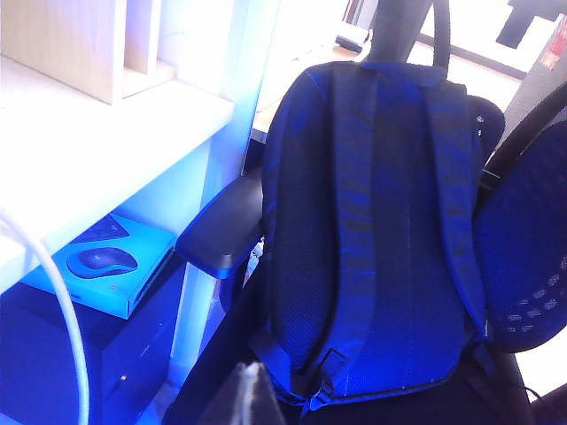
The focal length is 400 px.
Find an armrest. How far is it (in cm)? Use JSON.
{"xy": [219, 239], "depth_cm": 45.7}
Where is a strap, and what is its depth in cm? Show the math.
Pixel: (455, 150)
Opposite edges: (446, 81), (478, 333)
Size in pixels = √((478 - 446)² + (333 - 81)²) = 254 px
Actual size ≈ 36.1 cm
Depth = focal length · actual size / size in pixels = 400 · 36.1 / 254 = 56.9 cm
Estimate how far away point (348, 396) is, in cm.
48.7
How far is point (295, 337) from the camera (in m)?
0.467
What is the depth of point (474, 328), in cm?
58.9
